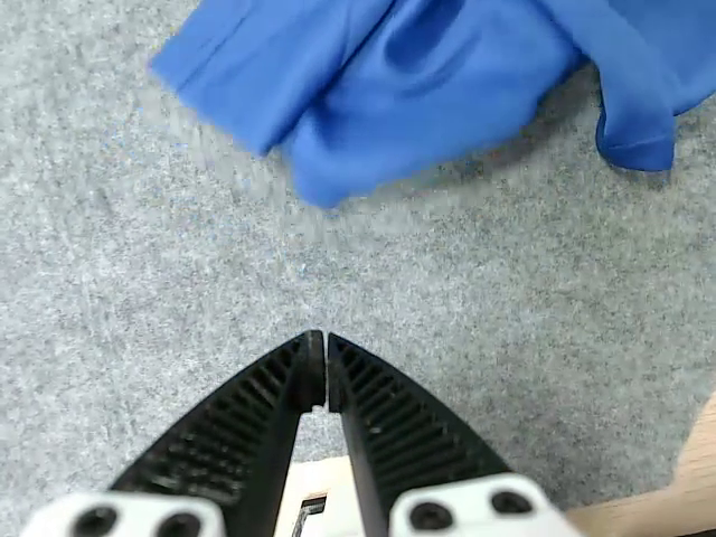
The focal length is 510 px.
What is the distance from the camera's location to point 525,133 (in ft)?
0.766

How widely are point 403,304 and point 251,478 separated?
0.163 meters

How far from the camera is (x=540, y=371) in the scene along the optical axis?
0.763ft

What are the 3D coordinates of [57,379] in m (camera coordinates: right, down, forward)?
(-0.144, 0.058, 0.257)

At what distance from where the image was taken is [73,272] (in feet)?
0.839

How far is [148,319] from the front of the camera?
0.826 ft

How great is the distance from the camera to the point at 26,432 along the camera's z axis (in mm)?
259

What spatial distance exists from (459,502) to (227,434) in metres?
0.042

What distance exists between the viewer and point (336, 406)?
119 millimetres

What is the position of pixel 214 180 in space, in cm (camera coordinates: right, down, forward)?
(-6.3, -4.0, 24.8)

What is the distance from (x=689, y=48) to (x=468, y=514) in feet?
0.784

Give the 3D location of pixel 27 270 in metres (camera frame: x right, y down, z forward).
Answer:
(-0.160, 0.003, 0.258)

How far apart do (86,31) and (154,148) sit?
0.068 metres

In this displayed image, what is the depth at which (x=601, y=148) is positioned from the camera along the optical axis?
230mm

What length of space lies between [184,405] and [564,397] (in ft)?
0.588

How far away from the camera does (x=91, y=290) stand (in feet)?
0.836

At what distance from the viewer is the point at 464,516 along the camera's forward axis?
0.232ft

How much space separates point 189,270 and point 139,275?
2.6 centimetres
